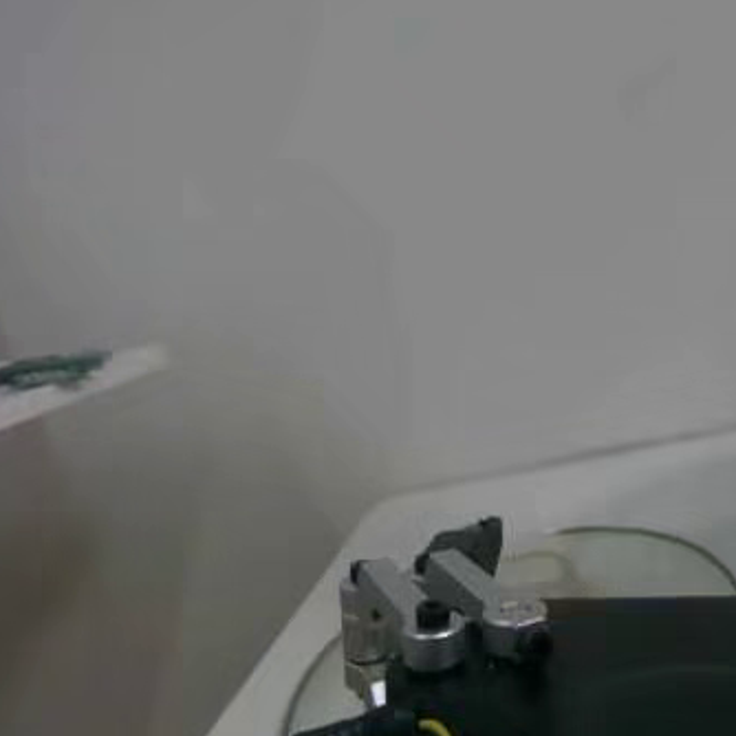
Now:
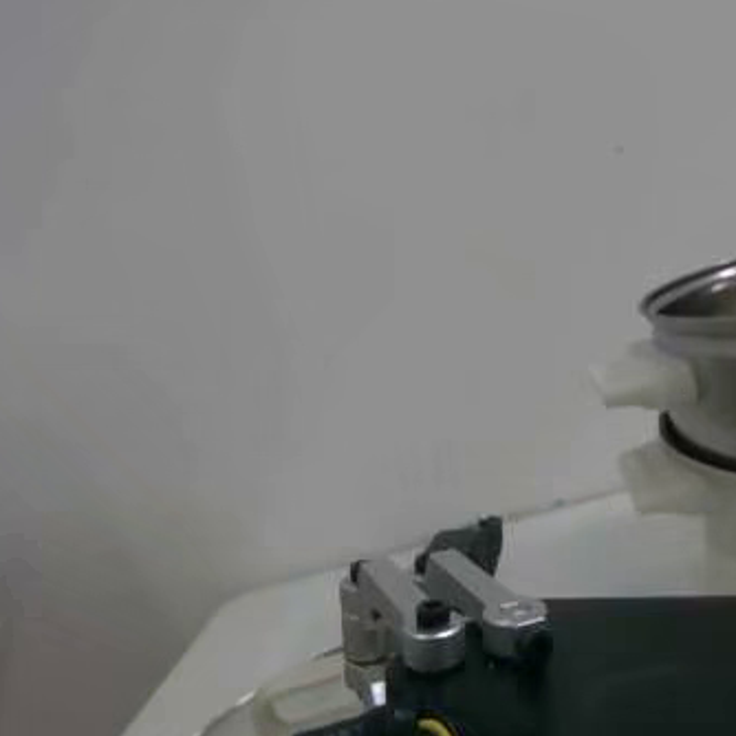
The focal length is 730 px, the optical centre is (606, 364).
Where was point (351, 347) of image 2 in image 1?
[500, 278]
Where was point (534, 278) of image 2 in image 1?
[677, 217]
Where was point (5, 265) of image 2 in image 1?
[203, 192]
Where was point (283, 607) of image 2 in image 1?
[433, 514]
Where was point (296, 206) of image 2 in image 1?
[456, 141]
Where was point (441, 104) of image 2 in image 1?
[596, 43]
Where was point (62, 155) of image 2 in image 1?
[253, 92]
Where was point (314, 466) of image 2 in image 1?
[461, 389]
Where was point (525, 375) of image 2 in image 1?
[663, 312]
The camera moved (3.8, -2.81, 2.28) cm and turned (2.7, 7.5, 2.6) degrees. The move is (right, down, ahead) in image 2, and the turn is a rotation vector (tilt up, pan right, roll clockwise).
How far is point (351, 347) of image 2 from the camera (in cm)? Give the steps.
In image 1: (500, 278)
Lens distortion: small
Without the rotation = (500, 278) rotated by (-2.7, -7.5, -2.6) degrees = (398, 318)
Parallax in x = 398 - 351 = 47 px
Pixels from centre = 398 - 606 = -208 px
Depth = (focal length * move right - pixels from centre * move ahead) / parallax = (730 * 3.8 - (-208) * 2.28) / 47 = (2774 - (-474.24)) / 47 = 3248.24 / 47 = 69.1 cm
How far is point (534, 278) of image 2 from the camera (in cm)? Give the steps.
In image 1: (677, 217)
Lens distortion: small
Without the rotation = (677, 217) rotated by (-2.7, -7.5, -2.6) degrees = (575, 252)
Parallax in x = 575 - 534 = 41 px
Pixels from centre = 575 - 606 = -31 px
Depth = (focal length * move right - pixels from centre * move ahead) / parallax = (730 * 3.8 - (-31) * 2.28) / 41 = (2774 - (-70.68)) / 41 = 2844.68 / 41 = 69.4 cm
